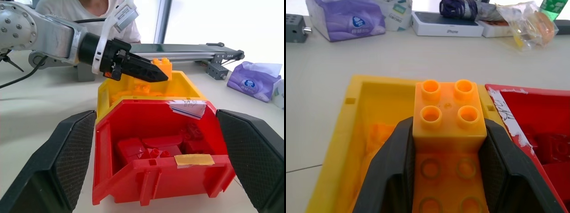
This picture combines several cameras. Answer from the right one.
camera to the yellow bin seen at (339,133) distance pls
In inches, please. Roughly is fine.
Depth: 4 inches.

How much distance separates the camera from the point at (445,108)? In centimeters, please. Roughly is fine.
Approximately 8 centimeters.

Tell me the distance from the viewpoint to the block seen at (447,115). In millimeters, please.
I'd estimate 80 millimeters.

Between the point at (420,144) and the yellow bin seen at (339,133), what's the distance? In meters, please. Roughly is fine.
About 0.06 meters.

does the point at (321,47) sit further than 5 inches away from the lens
yes

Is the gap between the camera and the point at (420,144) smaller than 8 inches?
yes

